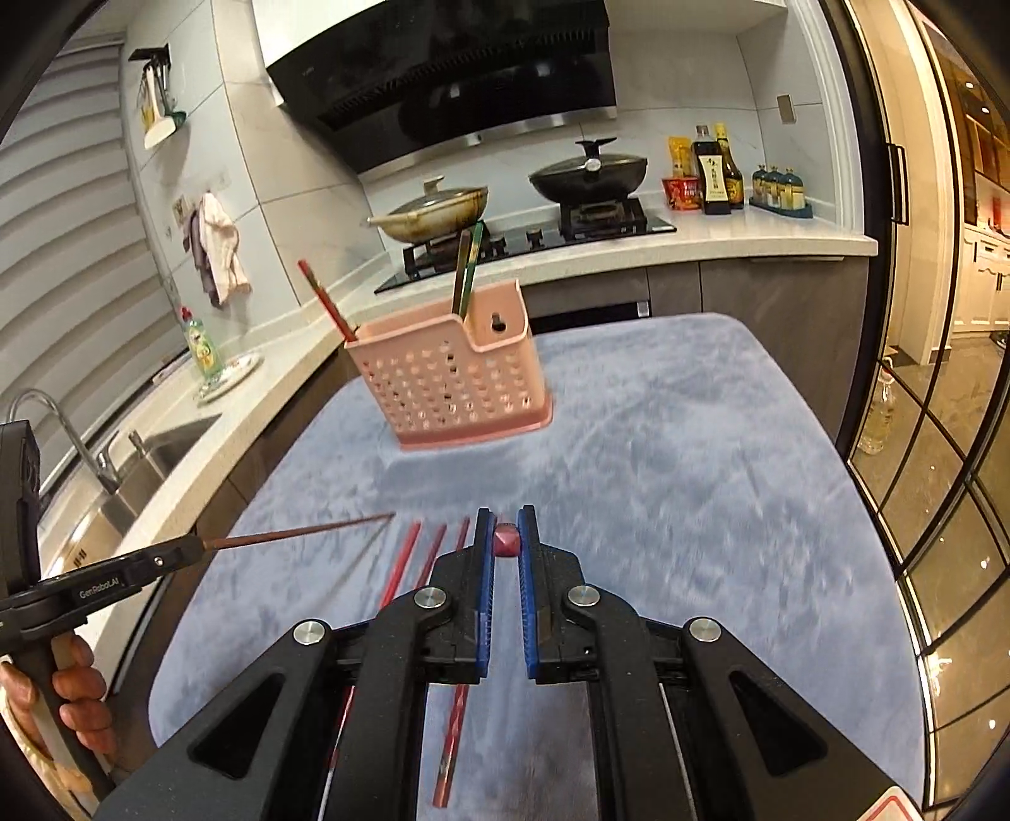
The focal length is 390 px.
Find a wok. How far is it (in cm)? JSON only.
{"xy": [594, 178], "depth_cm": 77.1}
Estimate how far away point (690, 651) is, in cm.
6.1
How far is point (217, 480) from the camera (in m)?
0.460
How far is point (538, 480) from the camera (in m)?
0.352
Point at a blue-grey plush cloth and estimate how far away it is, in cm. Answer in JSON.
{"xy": [699, 491], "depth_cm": 28.5}
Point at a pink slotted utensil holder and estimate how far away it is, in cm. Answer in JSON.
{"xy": [447, 380], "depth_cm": 38.5}
